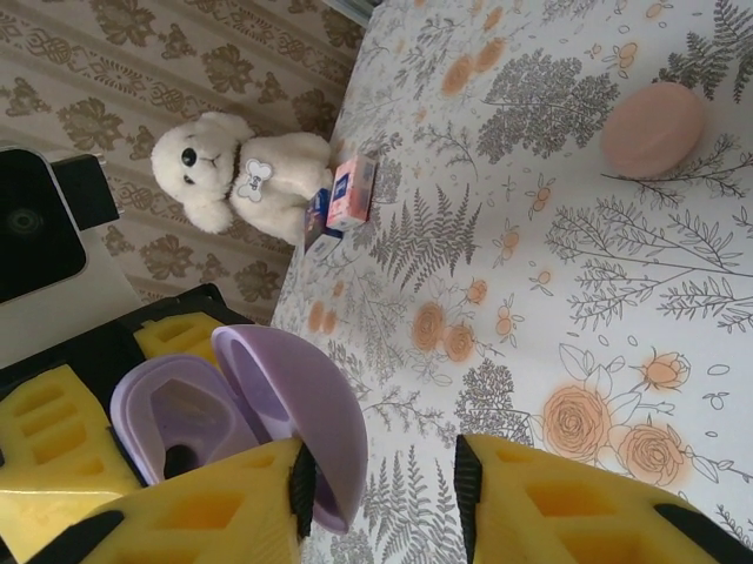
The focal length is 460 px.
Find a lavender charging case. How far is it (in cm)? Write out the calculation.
Pixel: (184, 416)
Edges: (120, 383), (366, 446)
Size in the image = sqrt((366 - 120)**2 + (446 - 383)**2) = 254 px
Physical size ~ 4.9 cm
Distance from the camera = focal length * physical size / size in the image = 460 * 4.9 / 254 = 8.9 cm
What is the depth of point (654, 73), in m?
0.258
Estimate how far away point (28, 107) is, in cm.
55.4
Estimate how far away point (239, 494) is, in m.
0.070
